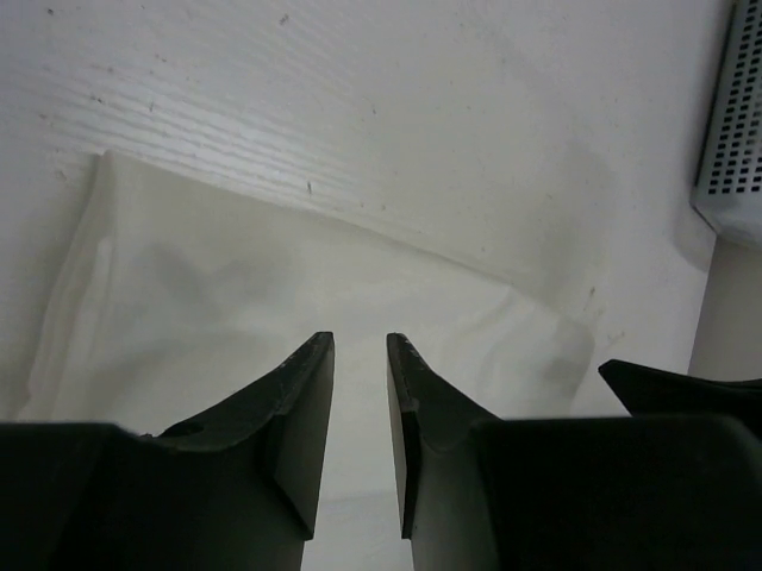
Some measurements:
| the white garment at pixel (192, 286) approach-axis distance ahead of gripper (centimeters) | 2.8 |
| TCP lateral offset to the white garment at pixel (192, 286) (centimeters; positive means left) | +6.2 |
